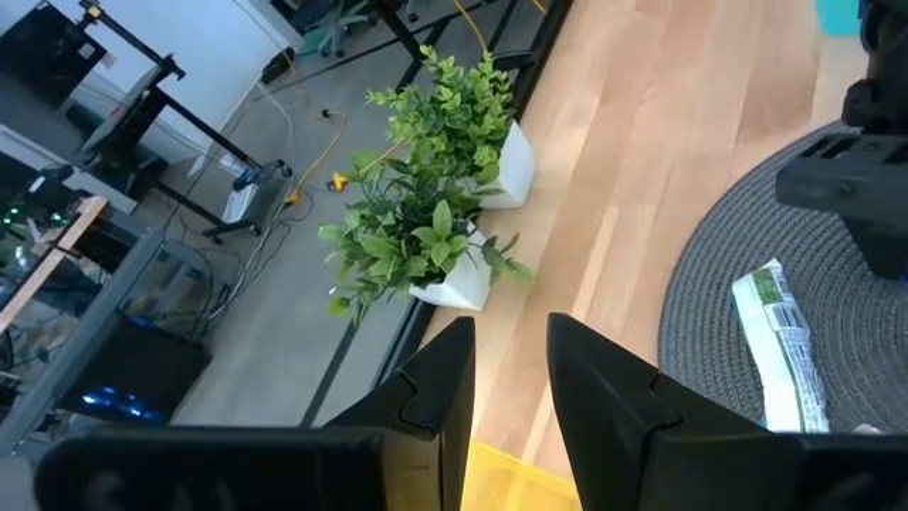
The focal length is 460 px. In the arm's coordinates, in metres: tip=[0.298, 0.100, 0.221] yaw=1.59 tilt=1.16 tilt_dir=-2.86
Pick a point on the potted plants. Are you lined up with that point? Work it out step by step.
Potted plants: at (424, 199)
Spot straight below the gripper: below the picture
Offset right in the picture ≈ -0.114 m
Offset up in the picture ≈ 0.235 m
Picture right, in the arm's axes = (cos(yaw), sin(yaw)) = (cos(1.59), sin(1.59)) = (-0.019, 1.000)
Picture up, in the arm's axes = (-sin(yaw), cos(yaw)) = (-1.000, -0.019)
Move = offset right * picture right + offset up * picture up = -0.114 * (-0.019, 1.000) + 0.235 * (-1.000, -0.019) = (-0.233, -0.118) m
New position = tip + move = (0.298, 0.100) + (-0.233, -0.118) = (0.065, -0.018) m
Length of the move = sqrt((-0.233)^2 + (-0.118)^2) = 0.261 m
Lined up (within 0.02 m)? 0.261 >= 0.02, so no
